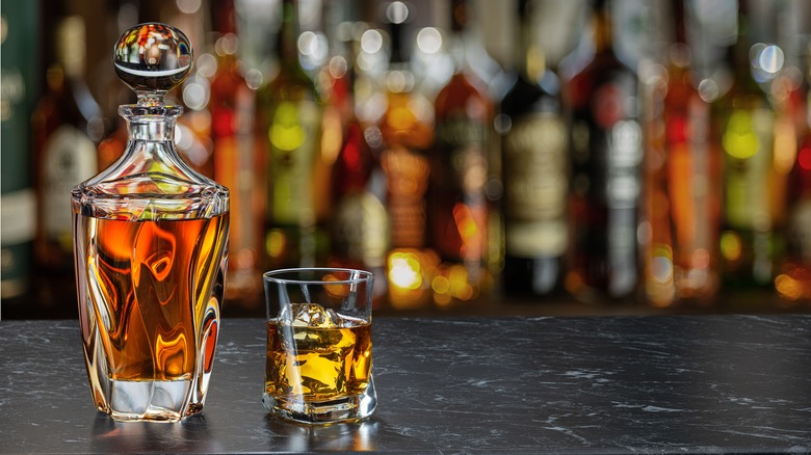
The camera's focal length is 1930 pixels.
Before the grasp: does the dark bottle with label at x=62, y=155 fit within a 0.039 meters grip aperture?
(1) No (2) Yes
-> (1) No
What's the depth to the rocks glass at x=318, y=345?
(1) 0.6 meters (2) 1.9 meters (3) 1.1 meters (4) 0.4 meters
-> (3) 1.1 meters
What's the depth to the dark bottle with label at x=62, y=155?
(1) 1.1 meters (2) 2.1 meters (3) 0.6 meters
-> (2) 2.1 meters
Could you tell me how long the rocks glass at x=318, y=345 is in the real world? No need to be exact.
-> 0.1 meters
